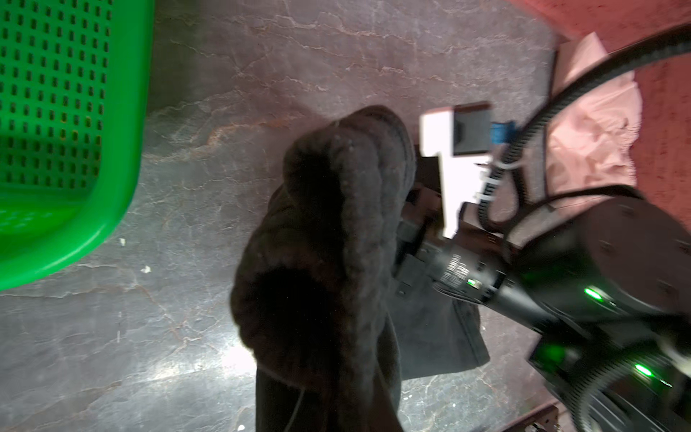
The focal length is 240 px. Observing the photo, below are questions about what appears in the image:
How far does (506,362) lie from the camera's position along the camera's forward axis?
45.1 centimetres

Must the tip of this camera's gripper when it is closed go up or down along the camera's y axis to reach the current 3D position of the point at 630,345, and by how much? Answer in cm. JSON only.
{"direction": "down", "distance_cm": 2.3}

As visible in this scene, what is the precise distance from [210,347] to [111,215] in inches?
6.48

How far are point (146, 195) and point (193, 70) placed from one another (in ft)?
0.38

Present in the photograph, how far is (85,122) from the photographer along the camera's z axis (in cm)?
19.2

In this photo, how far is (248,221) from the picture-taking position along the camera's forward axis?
0.25m

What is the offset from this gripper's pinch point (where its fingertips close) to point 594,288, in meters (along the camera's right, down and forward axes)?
(0.139, -0.013, 0.039)

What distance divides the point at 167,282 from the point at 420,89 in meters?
0.37

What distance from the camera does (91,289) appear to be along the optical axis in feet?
0.66

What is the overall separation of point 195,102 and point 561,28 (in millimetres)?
669

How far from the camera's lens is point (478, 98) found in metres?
0.39

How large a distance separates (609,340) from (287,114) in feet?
1.02

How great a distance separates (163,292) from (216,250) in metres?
0.06

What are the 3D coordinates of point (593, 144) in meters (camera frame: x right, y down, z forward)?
(0.493, -0.129, 0.477)

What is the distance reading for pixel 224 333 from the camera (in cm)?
24.7

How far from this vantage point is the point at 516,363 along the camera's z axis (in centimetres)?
46.5

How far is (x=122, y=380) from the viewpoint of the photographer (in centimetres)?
21.3

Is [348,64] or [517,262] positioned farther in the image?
[348,64]

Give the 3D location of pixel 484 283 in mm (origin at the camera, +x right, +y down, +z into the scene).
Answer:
(114, 52, 194)

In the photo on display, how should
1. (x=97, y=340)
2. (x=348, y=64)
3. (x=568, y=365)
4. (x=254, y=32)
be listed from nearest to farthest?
(x=568, y=365) → (x=97, y=340) → (x=254, y=32) → (x=348, y=64)

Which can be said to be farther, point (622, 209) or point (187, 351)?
point (187, 351)

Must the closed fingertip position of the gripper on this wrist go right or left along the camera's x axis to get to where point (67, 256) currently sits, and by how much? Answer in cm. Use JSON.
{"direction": "left", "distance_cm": 14.2}

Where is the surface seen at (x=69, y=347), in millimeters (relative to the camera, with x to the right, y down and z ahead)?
(-223, 102, 198)

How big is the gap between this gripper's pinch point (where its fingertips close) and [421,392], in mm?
356

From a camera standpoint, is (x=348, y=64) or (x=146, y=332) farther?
(x=348, y=64)

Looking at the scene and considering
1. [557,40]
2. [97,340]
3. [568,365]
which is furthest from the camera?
[557,40]

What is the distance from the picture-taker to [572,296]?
14.6 cm
